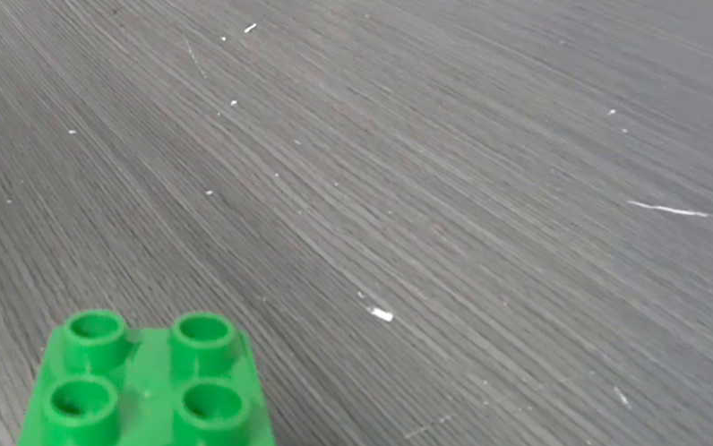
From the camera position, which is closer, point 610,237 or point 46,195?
point 46,195

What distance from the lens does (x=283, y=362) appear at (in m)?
0.178

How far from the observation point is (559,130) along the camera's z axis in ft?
0.934

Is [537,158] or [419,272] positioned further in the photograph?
[537,158]

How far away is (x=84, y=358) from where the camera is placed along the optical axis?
8.0cm

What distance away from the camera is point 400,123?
10.67 inches

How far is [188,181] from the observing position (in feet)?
0.731

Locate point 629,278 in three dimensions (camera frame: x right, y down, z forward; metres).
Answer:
(0.079, 0.015, 0.229)

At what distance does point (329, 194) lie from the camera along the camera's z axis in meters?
0.231

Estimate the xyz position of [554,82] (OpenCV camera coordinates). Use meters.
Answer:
(0.082, -0.060, 0.312)

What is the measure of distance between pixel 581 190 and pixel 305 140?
9.9cm

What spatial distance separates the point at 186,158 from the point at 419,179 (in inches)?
3.49

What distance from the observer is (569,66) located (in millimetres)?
324

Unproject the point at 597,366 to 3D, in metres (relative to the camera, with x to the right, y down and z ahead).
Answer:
(0.061, 0.036, 0.201)

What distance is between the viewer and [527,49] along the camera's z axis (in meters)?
0.331

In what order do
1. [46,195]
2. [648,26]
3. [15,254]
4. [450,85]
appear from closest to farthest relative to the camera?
[15,254]
[46,195]
[450,85]
[648,26]

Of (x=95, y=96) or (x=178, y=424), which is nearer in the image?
(x=178, y=424)

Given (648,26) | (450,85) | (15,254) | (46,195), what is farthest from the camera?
(648,26)

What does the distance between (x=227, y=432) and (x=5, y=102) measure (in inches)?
9.10

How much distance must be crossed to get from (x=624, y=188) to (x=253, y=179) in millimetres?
133

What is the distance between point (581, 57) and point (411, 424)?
0.713 feet

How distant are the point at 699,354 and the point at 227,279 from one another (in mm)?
133

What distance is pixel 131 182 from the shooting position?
21.7 centimetres
